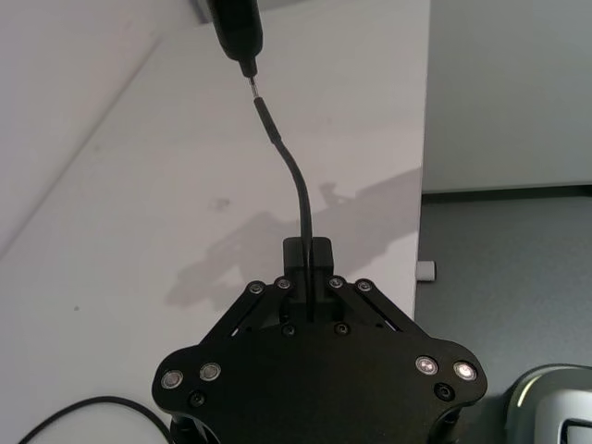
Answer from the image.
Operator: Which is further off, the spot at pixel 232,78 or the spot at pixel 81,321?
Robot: The spot at pixel 232,78 is more distant.
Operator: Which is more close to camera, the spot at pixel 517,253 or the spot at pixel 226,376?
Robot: The closer one is the spot at pixel 226,376.
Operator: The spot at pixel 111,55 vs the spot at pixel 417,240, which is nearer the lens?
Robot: Should be the spot at pixel 417,240.
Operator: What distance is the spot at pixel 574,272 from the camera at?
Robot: About 104.9 centimetres from the camera.
